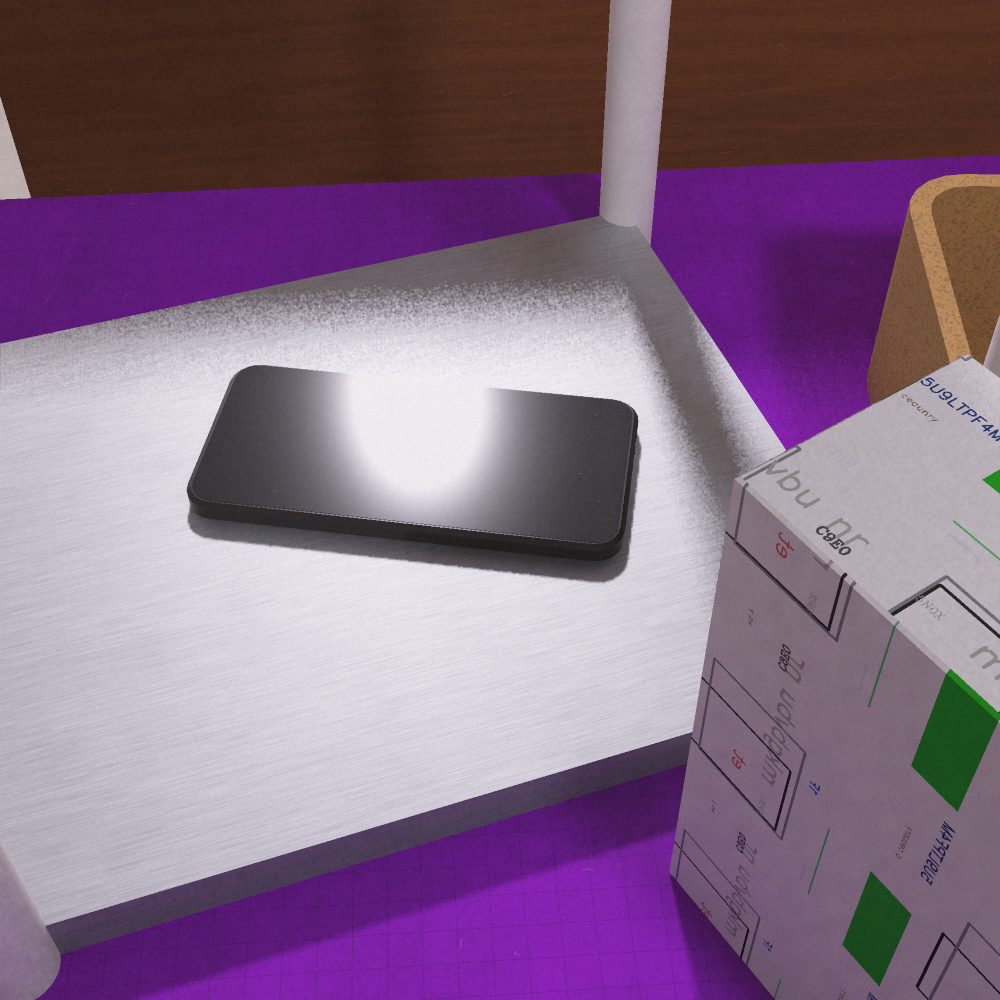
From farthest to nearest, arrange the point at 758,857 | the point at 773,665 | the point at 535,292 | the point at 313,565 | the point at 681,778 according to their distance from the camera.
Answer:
1. the point at 535,292
2. the point at 313,565
3. the point at 681,778
4. the point at 758,857
5. the point at 773,665

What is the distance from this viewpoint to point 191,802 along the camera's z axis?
38.6 cm

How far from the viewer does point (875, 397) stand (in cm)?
50.5

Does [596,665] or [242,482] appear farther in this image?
[242,482]

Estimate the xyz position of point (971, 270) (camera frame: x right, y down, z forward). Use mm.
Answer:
(166, -81, 497)

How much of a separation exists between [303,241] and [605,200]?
0.411 feet

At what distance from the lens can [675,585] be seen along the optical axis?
1.428 feet

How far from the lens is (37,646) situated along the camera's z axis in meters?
0.422

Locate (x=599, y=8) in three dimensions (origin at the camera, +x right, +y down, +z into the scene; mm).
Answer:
(53, -263, 756)

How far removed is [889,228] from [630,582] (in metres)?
0.234

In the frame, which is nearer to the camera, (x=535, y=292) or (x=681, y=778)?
(x=681, y=778)

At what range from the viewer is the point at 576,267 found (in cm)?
54.1

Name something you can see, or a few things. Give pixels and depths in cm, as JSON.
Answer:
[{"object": "phone", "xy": [420, 462], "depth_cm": 46.0}]

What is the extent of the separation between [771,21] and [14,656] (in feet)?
1.798

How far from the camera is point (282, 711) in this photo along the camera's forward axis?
15.96 inches

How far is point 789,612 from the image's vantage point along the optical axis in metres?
0.276

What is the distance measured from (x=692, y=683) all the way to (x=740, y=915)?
0.074 m

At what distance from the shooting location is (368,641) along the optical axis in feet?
1.384
